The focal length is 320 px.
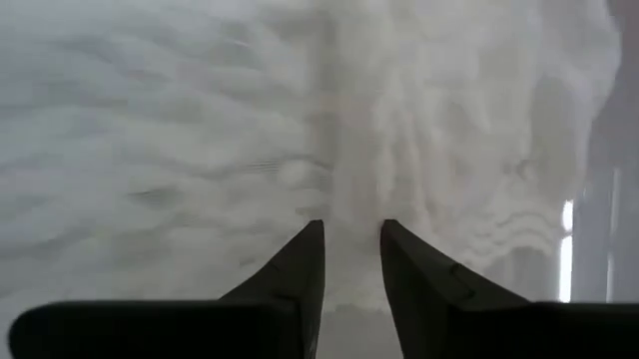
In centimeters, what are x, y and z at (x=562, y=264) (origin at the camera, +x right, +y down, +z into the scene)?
(15.9, 5.5, 21.0)

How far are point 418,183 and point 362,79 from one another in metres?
0.06

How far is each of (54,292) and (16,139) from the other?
0.05m

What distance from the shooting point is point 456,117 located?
154 mm

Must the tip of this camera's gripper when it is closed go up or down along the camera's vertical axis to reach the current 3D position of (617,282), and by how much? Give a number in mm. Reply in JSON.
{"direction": "down", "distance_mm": 59}

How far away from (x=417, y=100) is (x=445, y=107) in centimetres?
1.7

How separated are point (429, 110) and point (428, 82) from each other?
0.49 inches

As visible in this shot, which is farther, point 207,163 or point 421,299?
point 207,163

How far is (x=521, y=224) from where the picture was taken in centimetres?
18.6

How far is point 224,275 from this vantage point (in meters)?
0.12

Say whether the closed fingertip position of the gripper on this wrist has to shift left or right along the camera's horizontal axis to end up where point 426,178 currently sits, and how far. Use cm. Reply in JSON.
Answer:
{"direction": "right", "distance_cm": 3.9}

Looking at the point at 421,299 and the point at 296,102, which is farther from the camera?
the point at 296,102

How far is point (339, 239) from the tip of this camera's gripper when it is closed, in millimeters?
28

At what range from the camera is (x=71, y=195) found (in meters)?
0.10

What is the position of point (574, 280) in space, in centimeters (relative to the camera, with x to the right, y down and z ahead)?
(17.4, 6.8, 21.9)

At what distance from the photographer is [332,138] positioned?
129mm

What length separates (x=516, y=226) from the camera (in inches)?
7.25

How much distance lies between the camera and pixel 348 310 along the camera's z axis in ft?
0.47

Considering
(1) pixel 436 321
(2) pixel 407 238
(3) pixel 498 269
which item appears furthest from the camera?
(3) pixel 498 269

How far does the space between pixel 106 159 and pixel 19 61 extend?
3.3 cm

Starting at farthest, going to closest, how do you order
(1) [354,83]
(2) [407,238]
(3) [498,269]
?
(3) [498,269]
(1) [354,83]
(2) [407,238]

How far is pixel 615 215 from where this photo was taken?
0.752 feet

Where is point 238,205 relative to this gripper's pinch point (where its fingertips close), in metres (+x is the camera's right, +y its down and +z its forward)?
(-0.040, -0.009, 0.008)

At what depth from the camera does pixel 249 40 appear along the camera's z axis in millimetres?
111

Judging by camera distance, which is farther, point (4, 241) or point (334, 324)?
point (334, 324)

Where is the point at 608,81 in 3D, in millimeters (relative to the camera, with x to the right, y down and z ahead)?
(183, -63, 203)

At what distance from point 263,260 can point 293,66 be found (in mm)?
74
